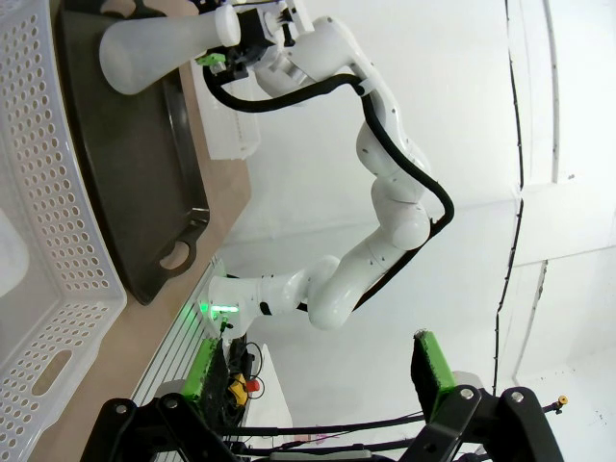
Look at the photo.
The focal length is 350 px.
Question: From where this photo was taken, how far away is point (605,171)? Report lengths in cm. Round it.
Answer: 137

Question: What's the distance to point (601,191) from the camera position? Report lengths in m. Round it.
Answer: 1.42

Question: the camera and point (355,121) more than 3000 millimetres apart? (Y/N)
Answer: N.

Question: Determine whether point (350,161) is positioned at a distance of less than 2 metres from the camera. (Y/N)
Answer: Y.

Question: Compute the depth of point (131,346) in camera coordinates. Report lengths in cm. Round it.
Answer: 38

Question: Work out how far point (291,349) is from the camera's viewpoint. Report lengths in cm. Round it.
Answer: 212

